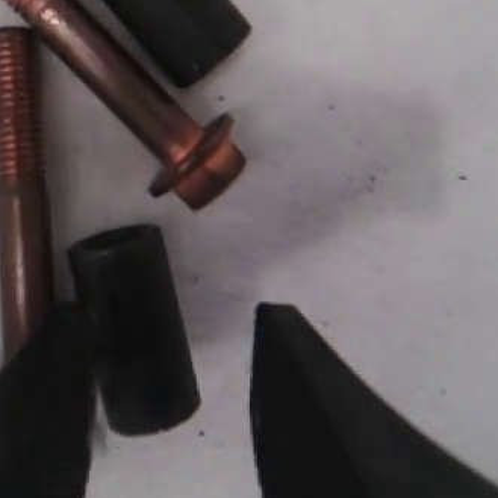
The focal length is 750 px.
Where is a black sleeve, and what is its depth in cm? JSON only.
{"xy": [135, 348], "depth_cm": 12.3}
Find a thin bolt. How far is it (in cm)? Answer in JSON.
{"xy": [14, 177], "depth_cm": 12.9}
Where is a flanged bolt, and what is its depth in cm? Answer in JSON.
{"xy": [70, 28], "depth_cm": 12.9}
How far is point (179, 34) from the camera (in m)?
0.131
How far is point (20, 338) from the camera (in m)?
0.127
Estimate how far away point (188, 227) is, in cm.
14.4
